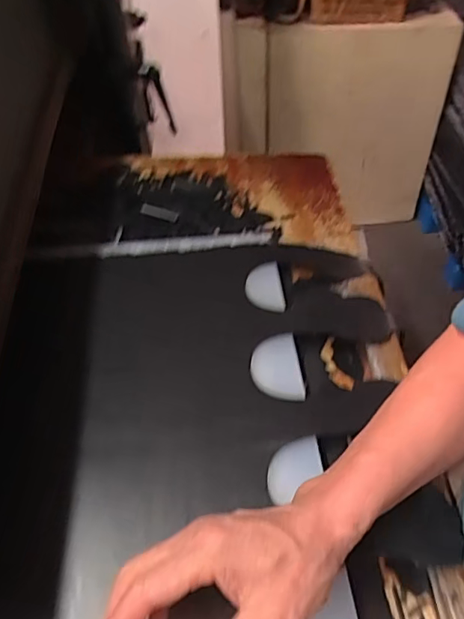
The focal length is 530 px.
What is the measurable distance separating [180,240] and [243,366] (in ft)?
0.631

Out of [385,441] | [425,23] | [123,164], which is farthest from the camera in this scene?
[425,23]

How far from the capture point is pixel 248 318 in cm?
55.6

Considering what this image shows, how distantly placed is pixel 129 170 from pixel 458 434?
577 millimetres

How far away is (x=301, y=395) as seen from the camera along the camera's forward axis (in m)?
0.475

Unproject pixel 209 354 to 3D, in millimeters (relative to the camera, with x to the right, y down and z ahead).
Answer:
(-22, 45, 532)

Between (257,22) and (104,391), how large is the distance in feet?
4.466

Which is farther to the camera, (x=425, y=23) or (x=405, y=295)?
(x=405, y=295)

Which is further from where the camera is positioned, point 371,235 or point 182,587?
point 371,235

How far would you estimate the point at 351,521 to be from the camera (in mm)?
311

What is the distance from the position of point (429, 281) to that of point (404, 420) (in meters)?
1.752

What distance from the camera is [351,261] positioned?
64.0 cm

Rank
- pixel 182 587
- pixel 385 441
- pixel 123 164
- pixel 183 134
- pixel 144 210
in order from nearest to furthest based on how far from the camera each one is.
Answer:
pixel 182 587
pixel 385 441
pixel 144 210
pixel 123 164
pixel 183 134

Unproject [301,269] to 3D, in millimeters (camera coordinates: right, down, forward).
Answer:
(81, -45, 620)

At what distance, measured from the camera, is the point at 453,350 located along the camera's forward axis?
37.9cm

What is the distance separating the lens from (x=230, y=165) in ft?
2.558

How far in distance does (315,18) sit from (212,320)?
1320 millimetres

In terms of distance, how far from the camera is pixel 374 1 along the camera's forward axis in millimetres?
1520

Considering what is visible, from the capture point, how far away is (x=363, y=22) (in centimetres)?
157.8

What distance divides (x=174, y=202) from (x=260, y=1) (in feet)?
3.569

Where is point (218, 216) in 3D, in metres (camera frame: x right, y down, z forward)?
(-0.016, -0.118, 0.714)

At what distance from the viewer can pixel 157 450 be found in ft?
1.450

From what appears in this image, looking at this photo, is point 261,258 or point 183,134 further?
point 183,134
